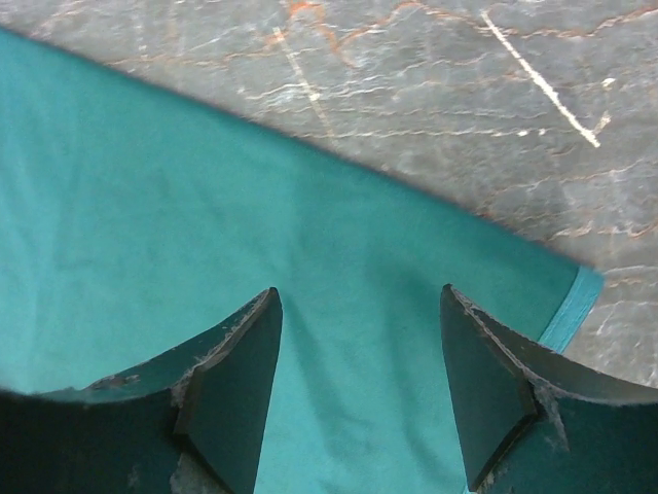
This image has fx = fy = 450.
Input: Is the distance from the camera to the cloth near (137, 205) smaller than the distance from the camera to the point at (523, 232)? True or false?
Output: false
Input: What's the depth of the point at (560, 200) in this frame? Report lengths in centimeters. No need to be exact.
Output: about 17 cm
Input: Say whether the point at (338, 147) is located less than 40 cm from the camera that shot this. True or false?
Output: true
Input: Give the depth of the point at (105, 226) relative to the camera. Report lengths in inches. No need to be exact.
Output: about 9 in
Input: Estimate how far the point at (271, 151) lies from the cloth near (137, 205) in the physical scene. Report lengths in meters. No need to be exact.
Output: about 0.08 m
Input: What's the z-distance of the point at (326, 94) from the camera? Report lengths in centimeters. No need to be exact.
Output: about 19 cm
